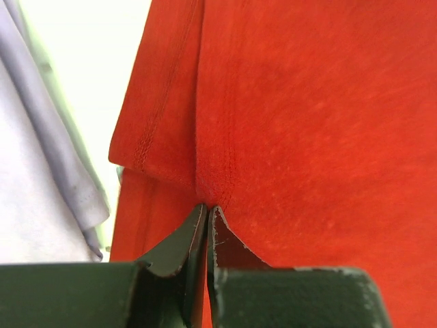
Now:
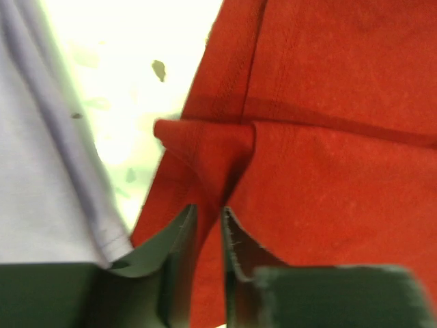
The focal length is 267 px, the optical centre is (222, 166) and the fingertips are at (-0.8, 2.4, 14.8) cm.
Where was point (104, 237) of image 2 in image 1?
[74, 194]
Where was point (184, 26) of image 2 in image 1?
out of view
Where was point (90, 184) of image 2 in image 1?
[58, 136]
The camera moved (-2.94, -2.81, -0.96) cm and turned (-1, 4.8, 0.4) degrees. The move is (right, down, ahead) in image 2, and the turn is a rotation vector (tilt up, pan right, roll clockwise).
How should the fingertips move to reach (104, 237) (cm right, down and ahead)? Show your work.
Same point in image 1: (74, 194)
Lens distortion: small
Without the rotation = (74, 194) rotated by (1, -4.8, -0.4) degrees = (44, 192)
Disparity in x = 44 − 104 = -60 px
Pixels from centre = 44 − 222 = -178 px
Depth = (focal length × move right − pixels from centre × move ahead) ÷ disparity = (267 × (-2.94) − (-178) × (-0.96)) ÷ (-60) = (-784.98 − 170.88) ÷ (-60) = -955.86 ÷ (-60) = 15.9 cm
Right of the camera = (x − centre x) × depth ÷ focal length = (104 − 222) × 15.9 ÷ 267 = -7.0 cm
Down from the camera = (y − centre y) × depth ÷ focal length = (237 − 166) × 15.9 ÷ 267 = 4.2 cm
From the fingertips = (right, down, depth) − fingertips = (-7.0, 4.2, 15.9) − (-0.8, 2.4, 14.8) = (-6.2, 1.8, 1.1) cm
Would closing now pinch that exact spot? no
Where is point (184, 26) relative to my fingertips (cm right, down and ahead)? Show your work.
Same point in image 1: out of view, so can't triangulate
Depth ≈ 14.2 cm
Right of the camera = (x − centre x) × depth ÷ focal length = (184 − 222) × 14.2 ÷ 267 = -2.0 cm
Down from the camera = (y − centre y) × depth ÷ focal length = (26 − 166) × 14.2 ÷ 267 = -7.4 cm
From the fingertips = (right, down, depth) − fingertips = (-2.0, -7.4, 14.2) − (-0.8, 2.4, 14.8) = (-1.2, -9.8, -0.6) cm
Would closing now pinch that exact spot? no
